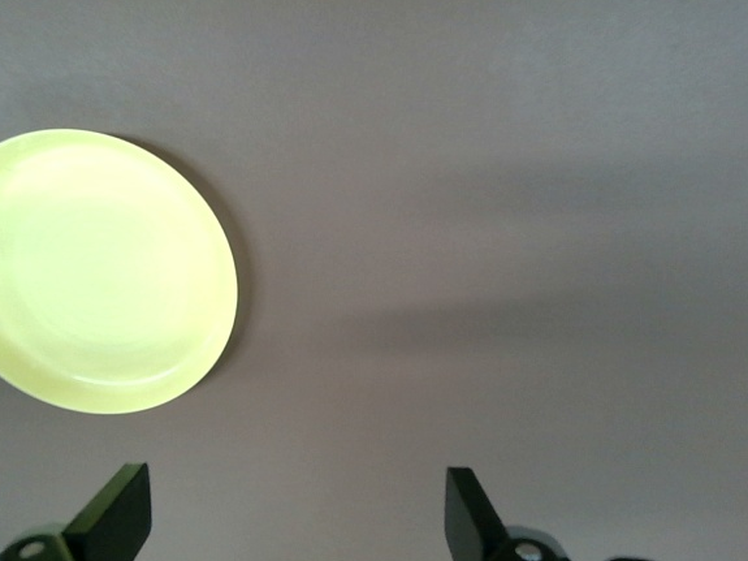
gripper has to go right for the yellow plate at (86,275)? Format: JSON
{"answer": false}
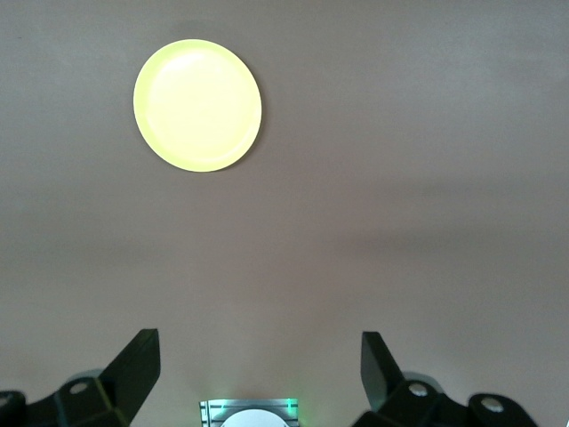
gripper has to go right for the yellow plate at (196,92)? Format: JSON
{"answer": false}
